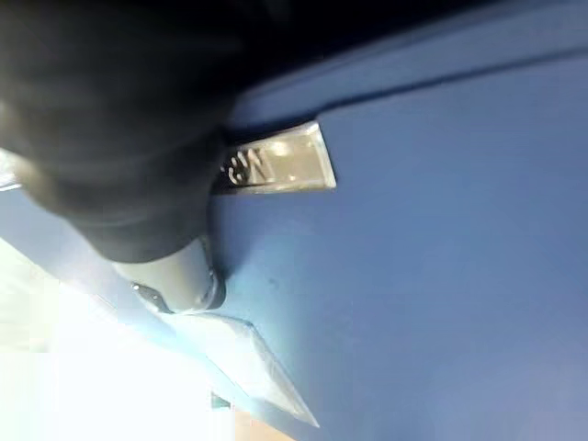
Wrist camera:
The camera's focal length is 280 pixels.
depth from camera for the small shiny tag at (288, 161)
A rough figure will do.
0.06 m.
